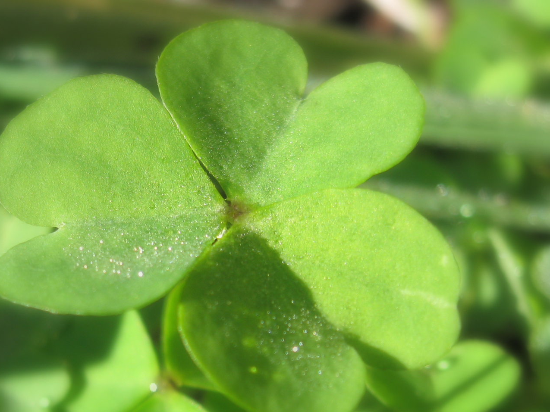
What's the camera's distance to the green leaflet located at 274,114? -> Estimated at 5.7 cm.
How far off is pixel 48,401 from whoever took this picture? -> Estimated at 6.7 cm.
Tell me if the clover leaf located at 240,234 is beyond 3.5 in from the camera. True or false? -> False
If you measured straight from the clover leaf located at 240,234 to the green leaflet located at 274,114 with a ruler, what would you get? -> Just about 0.8 cm.
